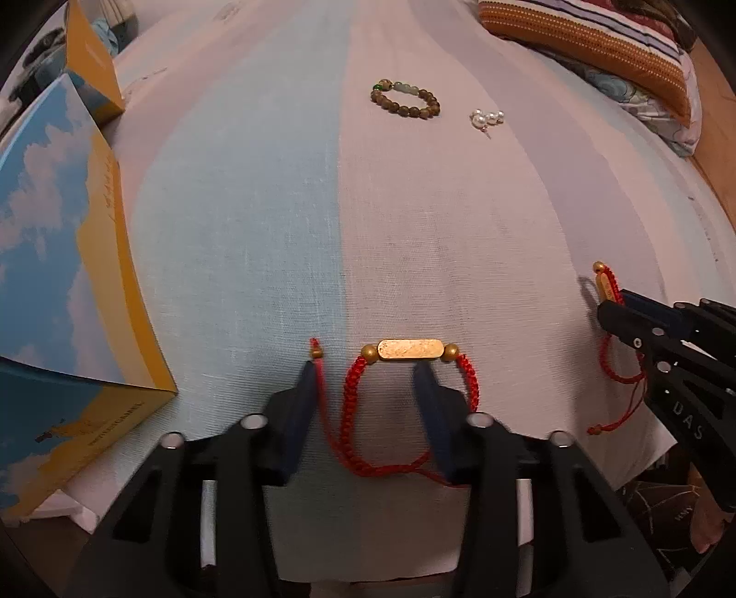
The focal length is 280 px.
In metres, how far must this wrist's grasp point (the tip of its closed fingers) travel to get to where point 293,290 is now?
0.053

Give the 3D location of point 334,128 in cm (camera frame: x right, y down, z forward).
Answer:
(-2.2, -12.2, 17.1)

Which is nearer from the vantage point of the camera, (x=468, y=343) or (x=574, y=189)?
(x=468, y=343)

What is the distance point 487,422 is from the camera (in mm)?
74

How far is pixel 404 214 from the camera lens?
0.148 meters

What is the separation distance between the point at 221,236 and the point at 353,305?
0.083 metres

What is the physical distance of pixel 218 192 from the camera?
148 mm

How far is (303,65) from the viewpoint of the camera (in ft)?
0.743

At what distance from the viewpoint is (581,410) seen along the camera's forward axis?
11.5 cm

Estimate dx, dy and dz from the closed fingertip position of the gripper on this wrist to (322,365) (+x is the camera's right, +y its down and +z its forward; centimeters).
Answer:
(-1.9, -0.7, -1.1)

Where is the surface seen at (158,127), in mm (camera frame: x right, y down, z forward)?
(-202, -171, 179)

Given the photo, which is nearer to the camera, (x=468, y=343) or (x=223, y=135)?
(x=468, y=343)

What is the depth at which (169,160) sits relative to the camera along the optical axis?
0.158 metres

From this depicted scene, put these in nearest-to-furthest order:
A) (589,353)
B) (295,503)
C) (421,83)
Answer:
(295,503) → (589,353) → (421,83)

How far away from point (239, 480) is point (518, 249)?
0.550 ft

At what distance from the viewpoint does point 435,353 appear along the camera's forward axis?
11.9 centimetres

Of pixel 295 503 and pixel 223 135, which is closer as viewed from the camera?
pixel 295 503

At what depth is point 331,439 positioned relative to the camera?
4.31 inches

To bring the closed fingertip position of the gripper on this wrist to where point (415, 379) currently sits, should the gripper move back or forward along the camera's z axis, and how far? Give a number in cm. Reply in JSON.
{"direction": "back", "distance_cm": 2.1}

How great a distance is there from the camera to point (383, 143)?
16.7cm

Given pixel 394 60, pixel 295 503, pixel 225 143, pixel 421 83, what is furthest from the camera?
pixel 394 60

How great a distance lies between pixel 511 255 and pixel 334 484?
5.80 inches

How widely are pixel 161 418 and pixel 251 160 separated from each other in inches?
6.39

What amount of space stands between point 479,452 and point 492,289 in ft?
0.300

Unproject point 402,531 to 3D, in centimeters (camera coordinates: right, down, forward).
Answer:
(1.7, 10.3, 9.5)

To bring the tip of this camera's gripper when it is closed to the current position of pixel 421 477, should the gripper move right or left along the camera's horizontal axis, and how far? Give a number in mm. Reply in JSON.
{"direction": "right", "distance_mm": 24}

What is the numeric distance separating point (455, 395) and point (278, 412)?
0.059 meters
